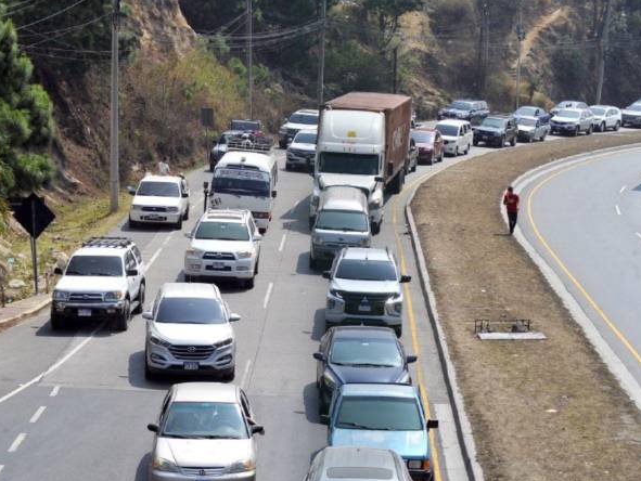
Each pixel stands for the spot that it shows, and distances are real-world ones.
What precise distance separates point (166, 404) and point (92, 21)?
39187 millimetres

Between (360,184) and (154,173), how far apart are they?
19.9 meters

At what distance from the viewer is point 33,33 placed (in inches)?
2102

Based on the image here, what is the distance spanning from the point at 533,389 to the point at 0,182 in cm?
1670

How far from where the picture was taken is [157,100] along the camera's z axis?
65073 millimetres

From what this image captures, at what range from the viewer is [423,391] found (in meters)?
24.1

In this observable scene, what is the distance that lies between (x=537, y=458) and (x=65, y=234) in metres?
26.3

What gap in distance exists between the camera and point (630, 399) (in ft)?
75.9

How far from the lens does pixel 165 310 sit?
962 inches

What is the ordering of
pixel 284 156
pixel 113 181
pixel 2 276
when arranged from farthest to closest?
pixel 284 156 > pixel 113 181 > pixel 2 276

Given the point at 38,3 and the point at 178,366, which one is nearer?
the point at 178,366

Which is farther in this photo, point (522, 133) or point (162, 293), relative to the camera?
point (522, 133)

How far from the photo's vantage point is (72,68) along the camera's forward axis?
57512 millimetres

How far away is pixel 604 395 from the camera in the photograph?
23.2m

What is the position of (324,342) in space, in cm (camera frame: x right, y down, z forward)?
(8, 197, 2367)

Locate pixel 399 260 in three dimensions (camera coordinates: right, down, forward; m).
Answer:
(2.42, 0.61, 37.53)

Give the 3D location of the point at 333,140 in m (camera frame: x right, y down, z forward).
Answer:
(0.45, -3.48, 42.63)

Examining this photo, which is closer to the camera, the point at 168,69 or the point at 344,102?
the point at 344,102

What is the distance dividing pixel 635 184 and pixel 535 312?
105 ft

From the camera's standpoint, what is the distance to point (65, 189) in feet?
172

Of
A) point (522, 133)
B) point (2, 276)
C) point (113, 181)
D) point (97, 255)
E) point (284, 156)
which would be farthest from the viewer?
point (522, 133)

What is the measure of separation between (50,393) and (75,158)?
34.3 m

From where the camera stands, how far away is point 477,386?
23746 mm
